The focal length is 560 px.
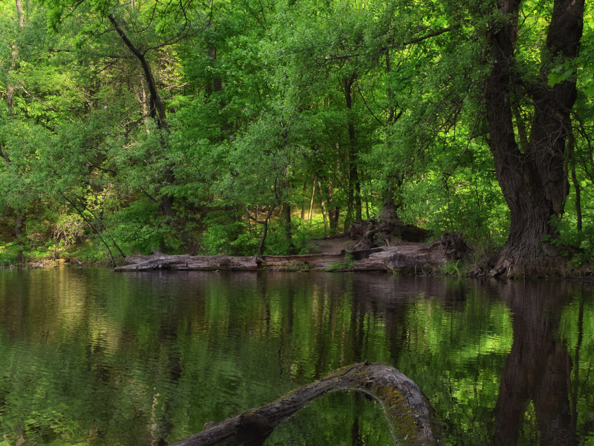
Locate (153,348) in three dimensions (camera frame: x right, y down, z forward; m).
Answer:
(-1.54, 1.36, 6.16)

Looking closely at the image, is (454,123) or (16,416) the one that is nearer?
(16,416)

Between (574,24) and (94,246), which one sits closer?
(574,24)

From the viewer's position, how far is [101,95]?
83.8ft

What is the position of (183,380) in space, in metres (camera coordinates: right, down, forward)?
(-0.94, 1.31, 4.70)

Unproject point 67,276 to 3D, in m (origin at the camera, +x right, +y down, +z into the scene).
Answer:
(-7.37, 1.76, 18.82)

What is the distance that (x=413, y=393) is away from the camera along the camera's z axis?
3472mm

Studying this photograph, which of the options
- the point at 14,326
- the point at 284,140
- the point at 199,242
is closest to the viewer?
the point at 14,326

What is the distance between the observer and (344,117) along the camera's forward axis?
2406 cm

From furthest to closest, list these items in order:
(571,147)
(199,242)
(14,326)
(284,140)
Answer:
(199,242), (284,140), (571,147), (14,326)

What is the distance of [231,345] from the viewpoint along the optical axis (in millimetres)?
6260

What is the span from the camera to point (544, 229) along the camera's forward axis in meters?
14.4

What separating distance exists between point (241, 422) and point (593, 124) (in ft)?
51.4

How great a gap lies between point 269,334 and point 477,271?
1114 centimetres

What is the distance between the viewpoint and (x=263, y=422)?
3.30 meters

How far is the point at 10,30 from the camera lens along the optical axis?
79.4ft

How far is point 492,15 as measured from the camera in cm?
1188

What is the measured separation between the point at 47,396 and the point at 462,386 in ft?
10.4

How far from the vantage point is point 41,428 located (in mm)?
3558

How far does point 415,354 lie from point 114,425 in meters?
3.04

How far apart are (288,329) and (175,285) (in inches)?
309

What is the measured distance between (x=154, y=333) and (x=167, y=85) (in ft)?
68.2

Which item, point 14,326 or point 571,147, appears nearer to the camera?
point 14,326
